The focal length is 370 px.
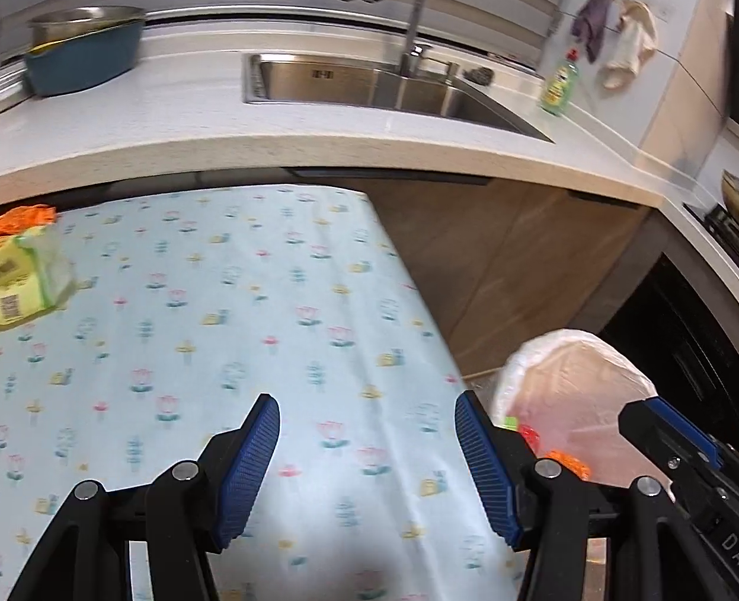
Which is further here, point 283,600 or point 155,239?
point 155,239

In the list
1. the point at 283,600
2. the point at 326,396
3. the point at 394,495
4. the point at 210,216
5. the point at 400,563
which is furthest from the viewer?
the point at 210,216

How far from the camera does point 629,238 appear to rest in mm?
796

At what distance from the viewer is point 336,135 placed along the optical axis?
384mm

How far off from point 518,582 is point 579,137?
3.104ft

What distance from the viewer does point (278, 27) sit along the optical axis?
2.257 ft

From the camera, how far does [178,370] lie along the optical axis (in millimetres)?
225

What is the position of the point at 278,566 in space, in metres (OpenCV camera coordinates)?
(-0.049, 0.145, 0.156)

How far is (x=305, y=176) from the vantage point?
417mm

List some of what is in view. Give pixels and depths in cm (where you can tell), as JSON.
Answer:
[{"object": "lined trash bin", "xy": [570, 344], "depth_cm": 35.9}, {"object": "blue basin", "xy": [79, 60]}, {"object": "faucet", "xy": [415, 20], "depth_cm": 65.5}, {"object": "orange net scrap", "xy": [14, 219]}, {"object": "green soap bottle", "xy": [560, 86], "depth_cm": 81.4}, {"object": "sink", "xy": [364, 86], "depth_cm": 78.4}]

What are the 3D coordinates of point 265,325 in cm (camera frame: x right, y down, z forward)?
(-7.8, 1.9, 26.7)

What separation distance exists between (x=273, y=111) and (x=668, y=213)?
92.0 cm

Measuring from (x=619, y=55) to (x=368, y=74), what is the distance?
0.71 m

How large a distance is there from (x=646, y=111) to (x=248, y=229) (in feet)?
3.35

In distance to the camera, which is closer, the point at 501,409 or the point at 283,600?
the point at 283,600

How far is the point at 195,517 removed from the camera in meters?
0.06

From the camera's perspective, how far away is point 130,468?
0.561 feet

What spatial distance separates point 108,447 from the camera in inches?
6.89
